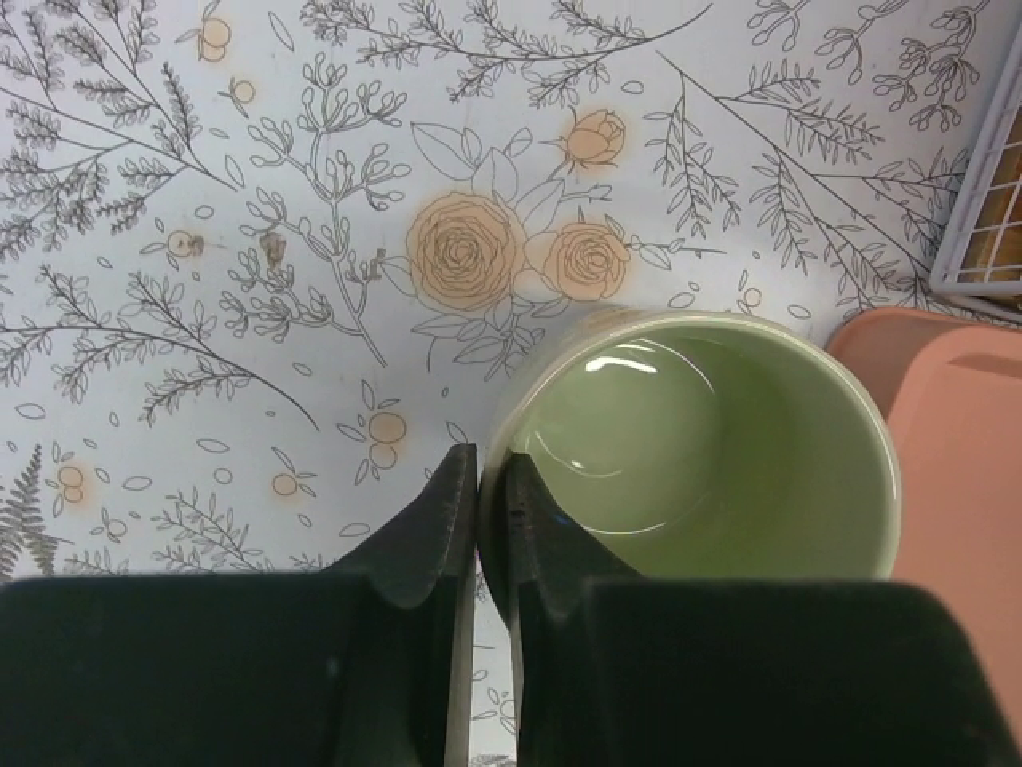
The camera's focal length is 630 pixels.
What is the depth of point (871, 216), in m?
0.203
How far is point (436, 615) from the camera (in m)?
0.070
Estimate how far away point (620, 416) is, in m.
0.201
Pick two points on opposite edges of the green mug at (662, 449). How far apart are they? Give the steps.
True span ≈ 8.1 cm
Opposite edges: (488, 461), (888, 434)
Apparent span = √((888 - 488)² + (461 - 434)²) = 401 px
